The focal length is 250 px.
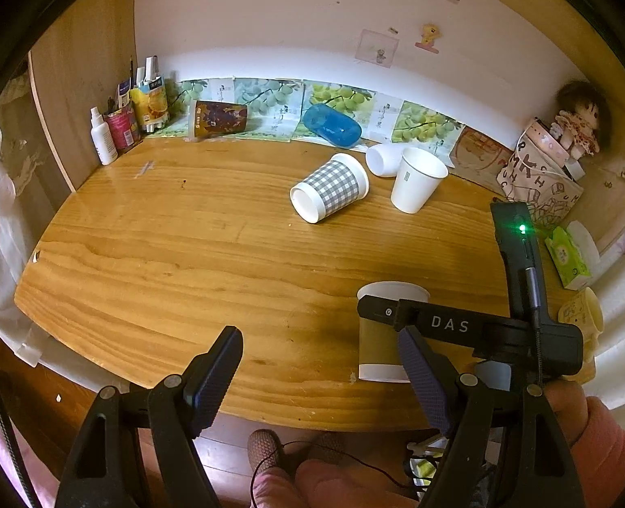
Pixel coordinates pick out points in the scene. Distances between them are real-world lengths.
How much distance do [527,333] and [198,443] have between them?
1.029m

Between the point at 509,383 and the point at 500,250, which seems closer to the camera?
the point at 509,383

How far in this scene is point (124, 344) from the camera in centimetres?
20.1

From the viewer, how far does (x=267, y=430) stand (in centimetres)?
72.9

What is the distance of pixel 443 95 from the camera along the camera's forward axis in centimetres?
40.0

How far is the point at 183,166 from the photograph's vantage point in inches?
14.81

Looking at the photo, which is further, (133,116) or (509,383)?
(133,116)

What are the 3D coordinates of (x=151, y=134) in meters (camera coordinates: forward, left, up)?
(0.446, 0.378, 0.284)

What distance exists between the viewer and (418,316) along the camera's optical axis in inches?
5.15

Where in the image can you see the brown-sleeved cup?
(384, 330)

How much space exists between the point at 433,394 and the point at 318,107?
19.48 inches

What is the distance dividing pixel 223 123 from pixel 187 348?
39.6 centimetres

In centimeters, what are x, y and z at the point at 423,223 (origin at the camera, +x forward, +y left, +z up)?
(35.9, -17.1, 4.9)

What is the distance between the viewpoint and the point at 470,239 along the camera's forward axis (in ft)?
1.173

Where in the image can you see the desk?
(195, 245)

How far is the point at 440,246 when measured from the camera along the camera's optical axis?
13.21 inches

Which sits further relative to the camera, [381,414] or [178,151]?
[178,151]

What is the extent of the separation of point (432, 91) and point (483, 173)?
0.261 metres

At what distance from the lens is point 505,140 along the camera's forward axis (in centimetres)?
43.1
